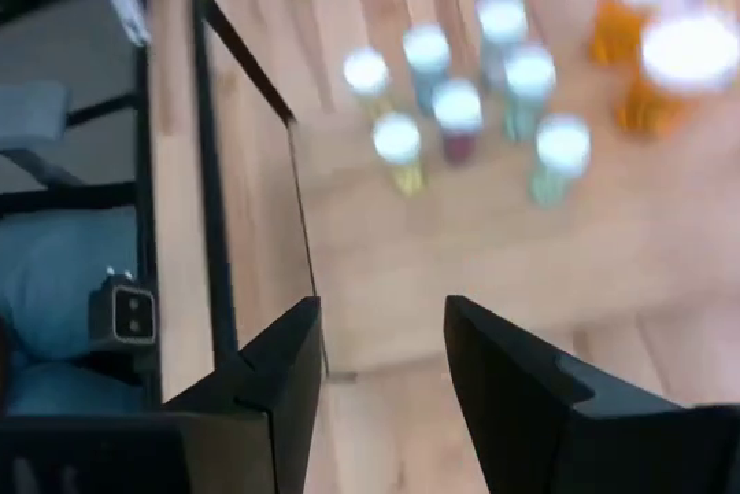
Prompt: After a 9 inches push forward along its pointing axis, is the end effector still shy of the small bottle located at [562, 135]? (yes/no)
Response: No

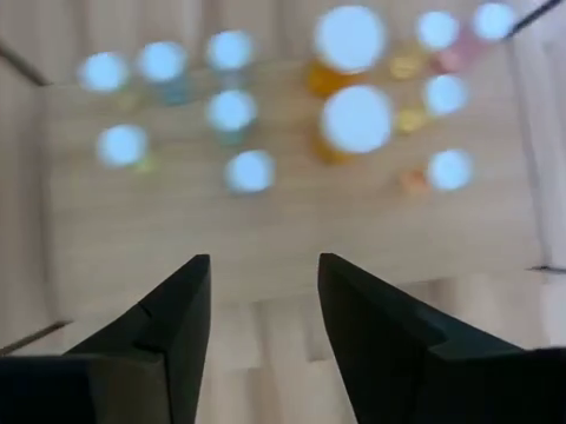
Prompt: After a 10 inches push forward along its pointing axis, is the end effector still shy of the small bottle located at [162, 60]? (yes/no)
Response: No

